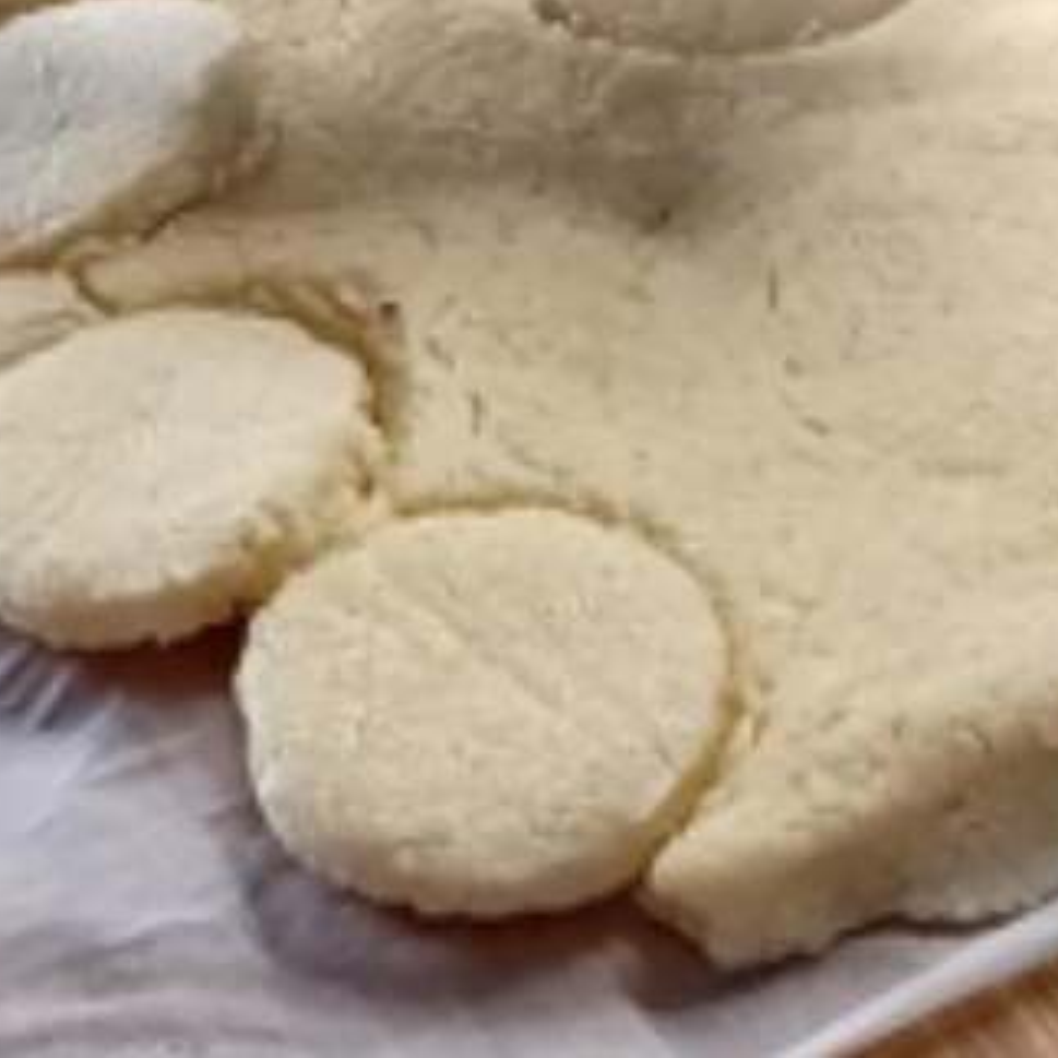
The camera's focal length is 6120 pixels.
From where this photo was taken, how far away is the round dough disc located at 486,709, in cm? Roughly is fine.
about 75 cm
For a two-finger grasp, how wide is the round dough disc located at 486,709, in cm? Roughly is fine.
about 6 cm
